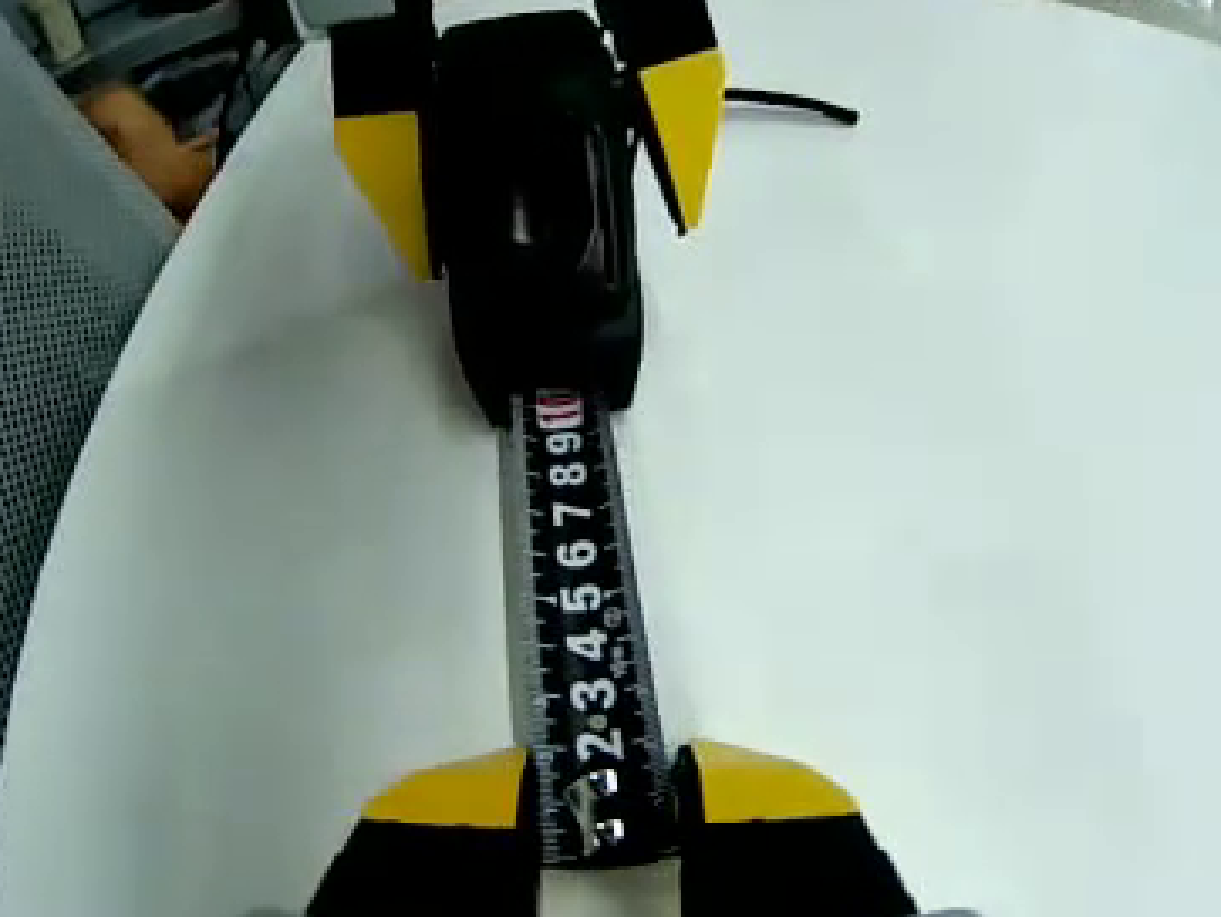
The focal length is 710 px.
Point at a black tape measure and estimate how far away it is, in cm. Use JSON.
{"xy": [585, 692], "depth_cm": 12.4}
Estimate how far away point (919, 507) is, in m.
0.162
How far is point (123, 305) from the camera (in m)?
0.234
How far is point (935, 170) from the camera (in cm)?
26.2
